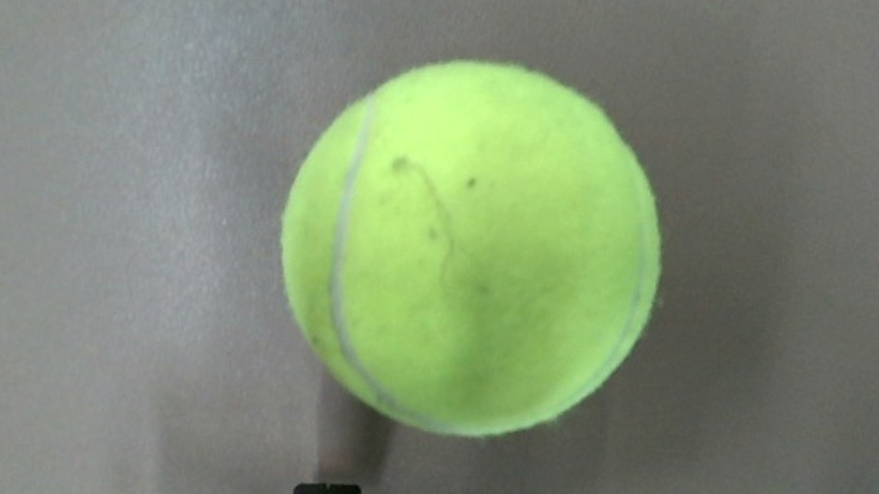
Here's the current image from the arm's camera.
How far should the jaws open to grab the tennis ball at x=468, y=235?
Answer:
5.6 cm
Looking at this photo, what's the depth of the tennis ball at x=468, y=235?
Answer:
9.6 cm
